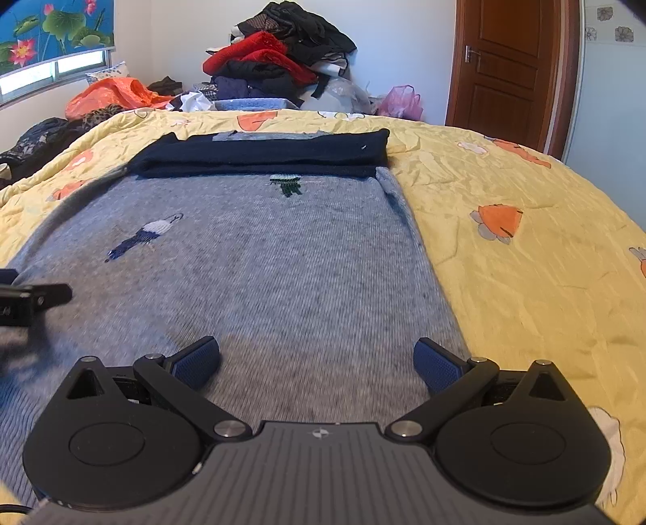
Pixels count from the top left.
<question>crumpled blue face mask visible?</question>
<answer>no</answer>
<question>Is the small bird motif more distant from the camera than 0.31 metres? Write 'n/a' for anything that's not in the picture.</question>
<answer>no</answer>
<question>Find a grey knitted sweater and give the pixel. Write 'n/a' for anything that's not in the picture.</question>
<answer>(258, 266)</answer>
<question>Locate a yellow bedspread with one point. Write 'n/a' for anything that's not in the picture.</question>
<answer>(525, 263)</answer>
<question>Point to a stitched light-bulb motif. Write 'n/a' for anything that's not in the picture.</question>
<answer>n/a</answer>
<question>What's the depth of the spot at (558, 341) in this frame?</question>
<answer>0.144 metres</answer>
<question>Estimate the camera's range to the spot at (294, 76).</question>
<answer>1.562 metres</answer>
